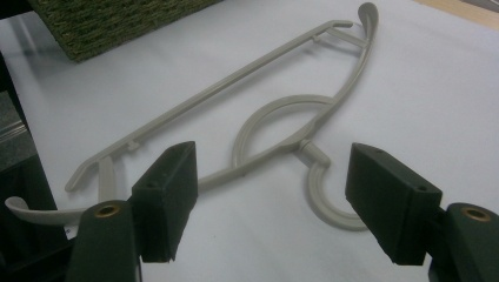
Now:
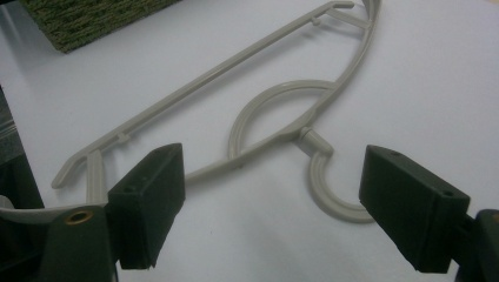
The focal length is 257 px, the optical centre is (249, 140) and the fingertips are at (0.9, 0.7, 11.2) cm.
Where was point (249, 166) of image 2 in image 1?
[252, 175]
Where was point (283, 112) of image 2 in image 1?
[284, 124]
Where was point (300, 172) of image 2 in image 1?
[299, 181]
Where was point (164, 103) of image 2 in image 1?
[172, 114]
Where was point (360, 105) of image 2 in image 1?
[357, 119]
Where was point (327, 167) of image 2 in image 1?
[325, 177]
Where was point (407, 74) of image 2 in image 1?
[401, 92]
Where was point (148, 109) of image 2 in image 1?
[157, 119]
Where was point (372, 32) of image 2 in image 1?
[369, 50]
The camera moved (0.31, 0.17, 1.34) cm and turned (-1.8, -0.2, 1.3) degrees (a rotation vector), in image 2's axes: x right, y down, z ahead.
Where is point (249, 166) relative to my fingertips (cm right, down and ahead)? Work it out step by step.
Same point in image 1: (252, 175)
Lens distortion: small
With the camera's turn undone = (252, 175) rotated by (1.8, 0.2, -1.3) degrees = (254, 167)
Parallax in x = 254 - 249 = 5 px, too small to triangulate
Depth by eye: about 20.1 cm
Right of the camera = (x - centre x) * depth / focal length = (249 - 249) * 20.1 / 257 = 0.0 cm
Down from the camera = (y - centre y) * depth / focal length = (166 - 140) * 20.1 / 257 = 2.0 cm
From the fingertips = (right, down, depth) - fingertips = (0.0, 2.0, 20.1) - (0.9, 0.7, 11.2) = (-0.9, 1.3, 8.9) cm
Would closing now pinch that exact spot? no
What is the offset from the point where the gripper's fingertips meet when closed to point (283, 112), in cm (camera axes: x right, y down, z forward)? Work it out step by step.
Same point in image 1: (284, 124)
Lens distortion: small
With the camera's turn undone = (284, 124) rotated by (1.8, 0.2, -1.3) degrees = (285, 115)
Parallax in y = 115 - 112 = 3 px, too small to triangulate
Depth by eye: about 23.0 cm
Right of the camera = (x - centre x) * depth / focal length = (283 - 249) * 23.0 / 257 = 3.0 cm
Down from the camera = (y - centre y) * depth / focal length = (112 - 140) * 23.0 / 257 = -2.5 cm
From the fingertips = (right, down, depth) - fingertips = (3.0, -2.5, 23.0) - (0.9, 0.7, 11.2) = (2.1, -3.2, 11.8) cm
Would closing now pinch that exact spot? no
